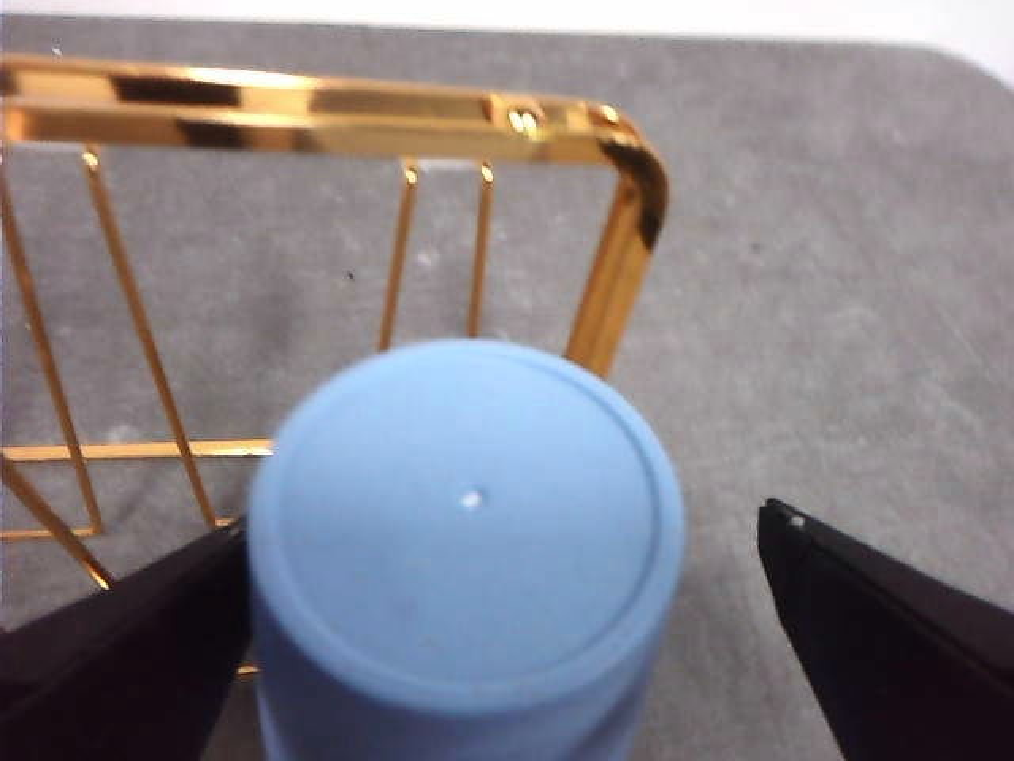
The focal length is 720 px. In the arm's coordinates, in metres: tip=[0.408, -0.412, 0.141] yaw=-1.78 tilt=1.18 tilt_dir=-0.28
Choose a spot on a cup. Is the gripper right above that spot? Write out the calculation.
Cup: at (468, 508)
Spot straight below the gripper: (518, 527)
Offset right in the picture ~ -0.012 m
Offset up in the picture ~ -0.018 m (measured parallel to the ground, though from here the point appears above the landing spot)
Picture right, in the arm's axes = (cos(yaw), sin(yaw)) = (cos(-1.78), sin(-1.78)) = (-0.208, -0.978)
Picture up, in the arm's axes = (-sin(yaw), cos(yaw)) = (0.978, -0.208)
Move = offset right * picture right + offset up * picture up = -0.012 * (-0.208, -0.978) + (-0.018) * (0.978, -0.208) = (-0.015, 0.015) m
Target = tip + move = (0.408, -0.412) + (-0.015, 0.015) = (0.393, -0.397) m
Length of the move = sqrt((-0.015)**2 + 0.015**2) = 0.021 m
Lined up (within 0.02 m)? 0.021 >= 0.02, so no
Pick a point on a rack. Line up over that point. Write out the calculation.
Rack: at (319, 119)
Spot straight below the gripper: (518, 527)
Offset right in the picture ~ -0.041 m
Offset up in the picture ~ 0.030 m
Picture right, in the arm's axes = (cos(yaw), sin(yaw)) = (cos(-1.78), sin(-1.78)) = (-0.208, -0.978)
Picture up, in the arm's axes = (-sin(yaw), cos(yaw)) = (0.978, -0.208)
Move = offset right * picture right + offset up * picture up = -0.041 * (-0.208, -0.978) + 0.030 * (0.978, -0.208) = (0.038, 0.034) m
Target = tip + move = (0.408, -0.412) + (0.038, 0.034) = (0.446, -0.378) m
Length of the move = sqrt(0.038**2 + 0.034**2) = 0.051 m
Lined up before moving (within 0.02 m)? 0.051 >= 0.02, so no
